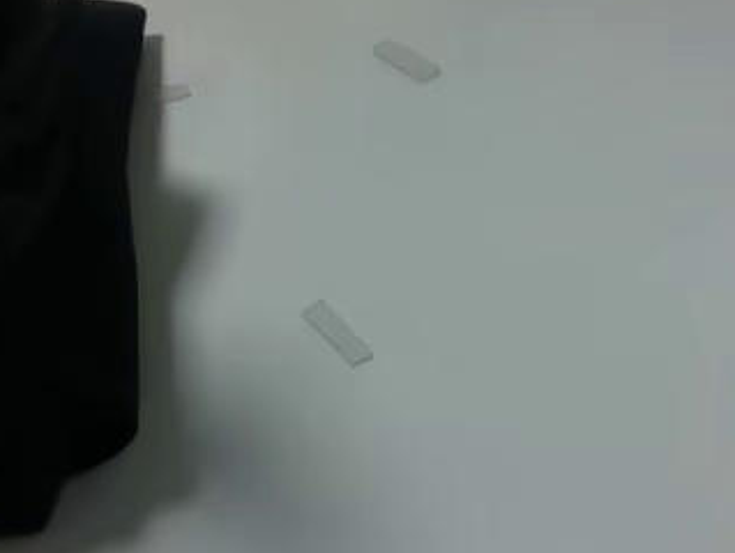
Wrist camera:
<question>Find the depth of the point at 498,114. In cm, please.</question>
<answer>52.9 centimeters, roughly.</answer>
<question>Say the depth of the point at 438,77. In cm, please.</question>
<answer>Somewhere near 54.6 centimeters.</answer>
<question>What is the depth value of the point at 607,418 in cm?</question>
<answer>The depth is 42.7 centimeters.</answer>
